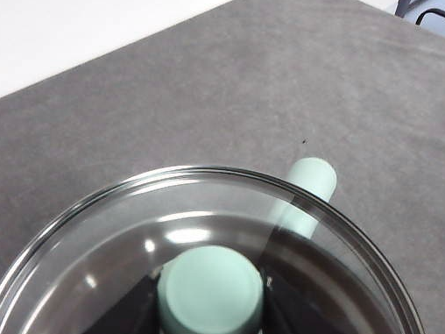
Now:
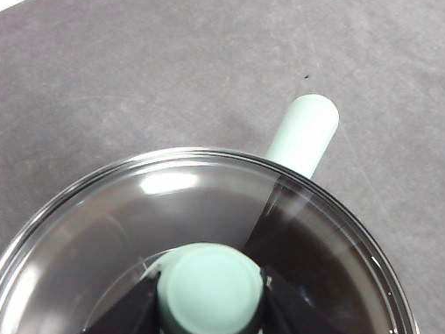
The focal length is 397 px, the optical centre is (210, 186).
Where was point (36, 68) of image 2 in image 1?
[55, 137]
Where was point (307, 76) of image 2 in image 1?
[304, 141]
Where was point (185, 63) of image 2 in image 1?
[191, 131]
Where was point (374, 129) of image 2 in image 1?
[370, 188]
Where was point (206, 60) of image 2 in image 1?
[211, 127]
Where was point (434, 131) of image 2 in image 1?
[427, 189]
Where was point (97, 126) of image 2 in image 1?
hidden
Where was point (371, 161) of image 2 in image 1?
[370, 218]
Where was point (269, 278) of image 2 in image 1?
on the gripper
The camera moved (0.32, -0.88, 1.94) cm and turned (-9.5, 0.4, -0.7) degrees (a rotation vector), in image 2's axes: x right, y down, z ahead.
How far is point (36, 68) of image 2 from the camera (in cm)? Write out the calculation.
Same point in image 1: (55, 137)
Lens distortion: small
Without the rotation = (55, 137) rotated by (9.5, -0.4, 0.7) degrees = (47, 66)
Disparity in x = 47 - 36 = 11 px
Pixels from centre = 47 - 210 = -163 px
Depth = (focal length * move right - pixels from centre * move ahead) / disparity = (397 * 0.32 - (-163) * 1.94) / 11 = (127.04 - (-316.22)) / 11 = 443.26 / 11 = 40.3 cm
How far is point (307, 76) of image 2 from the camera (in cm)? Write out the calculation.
Same point in image 1: (304, 141)
Lens distortion: small
Without the rotation = (304, 141) rotated by (9.5, -0.4, 0.7) degrees = (305, 74)
Disparity in x = 305 - 307 = -2 px, too small to triangulate
Depth: about 42.4 cm
